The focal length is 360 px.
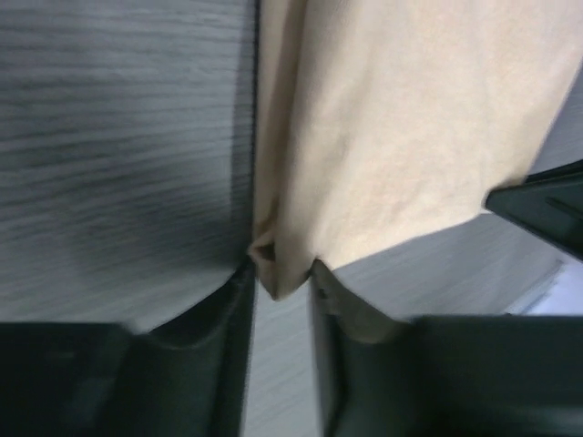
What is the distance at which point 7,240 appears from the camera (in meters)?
0.092

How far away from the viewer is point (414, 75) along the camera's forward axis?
5.48 inches

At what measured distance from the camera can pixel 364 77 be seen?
0.121m

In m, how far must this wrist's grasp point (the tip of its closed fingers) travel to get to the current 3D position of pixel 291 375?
0.101

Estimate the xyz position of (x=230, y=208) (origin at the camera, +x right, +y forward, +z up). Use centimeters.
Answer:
(-2.3, 13.2, 0.5)

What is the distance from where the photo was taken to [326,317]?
0.285ft

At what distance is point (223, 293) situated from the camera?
10.2 centimetres

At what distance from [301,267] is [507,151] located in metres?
0.166

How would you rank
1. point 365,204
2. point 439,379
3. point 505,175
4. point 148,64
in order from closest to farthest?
point 439,379, point 148,64, point 365,204, point 505,175

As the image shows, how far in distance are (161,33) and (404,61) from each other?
87 millimetres

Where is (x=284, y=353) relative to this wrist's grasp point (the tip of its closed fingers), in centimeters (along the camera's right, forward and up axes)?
(-0.1, 5.1, -5.6)

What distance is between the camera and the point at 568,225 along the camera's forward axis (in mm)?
230

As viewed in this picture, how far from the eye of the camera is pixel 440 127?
0.546 feet

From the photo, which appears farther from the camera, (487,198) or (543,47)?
(487,198)

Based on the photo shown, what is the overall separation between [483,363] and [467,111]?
172 mm

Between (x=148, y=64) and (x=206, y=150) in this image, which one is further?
(x=206, y=150)

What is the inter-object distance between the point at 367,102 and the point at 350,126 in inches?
0.44

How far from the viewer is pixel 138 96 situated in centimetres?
9.6

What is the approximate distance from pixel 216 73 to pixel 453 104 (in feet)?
0.373

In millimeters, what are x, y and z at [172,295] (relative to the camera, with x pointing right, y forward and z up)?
(-45, 134, -28)

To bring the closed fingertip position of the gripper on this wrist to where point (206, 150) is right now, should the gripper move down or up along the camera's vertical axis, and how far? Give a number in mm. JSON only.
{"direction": "up", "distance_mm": 41}

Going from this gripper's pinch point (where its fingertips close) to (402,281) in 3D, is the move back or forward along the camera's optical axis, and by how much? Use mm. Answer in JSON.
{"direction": "forward", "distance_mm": 102}

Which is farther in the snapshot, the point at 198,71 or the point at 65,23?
the point at 198,71

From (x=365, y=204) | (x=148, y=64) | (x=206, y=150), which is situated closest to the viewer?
(x=148, y=64)

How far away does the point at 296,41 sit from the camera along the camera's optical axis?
108 mm

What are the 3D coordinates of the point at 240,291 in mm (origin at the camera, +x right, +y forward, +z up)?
(-15, 103, -21)

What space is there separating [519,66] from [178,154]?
7.14 inches
